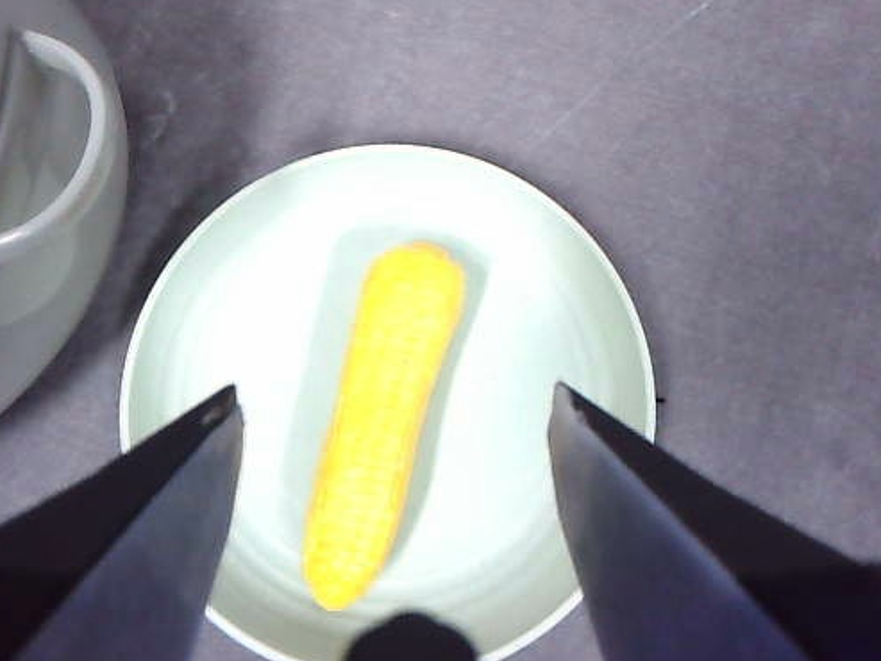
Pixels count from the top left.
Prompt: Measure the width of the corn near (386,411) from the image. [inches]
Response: 1.3 inches.

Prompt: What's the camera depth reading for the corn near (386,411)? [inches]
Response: 11.3 inches.

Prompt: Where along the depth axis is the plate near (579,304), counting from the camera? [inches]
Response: 12.7 inches.

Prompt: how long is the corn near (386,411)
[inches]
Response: 5.3 inches.

